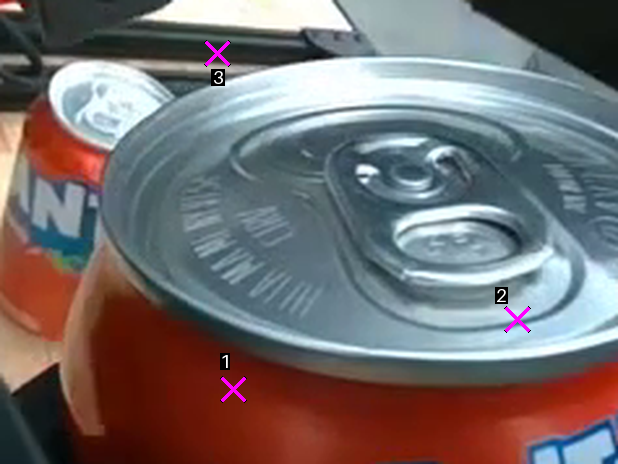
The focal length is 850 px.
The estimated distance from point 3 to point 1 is 556 millimetres.
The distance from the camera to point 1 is 64 millimetres.
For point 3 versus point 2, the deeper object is point 3.
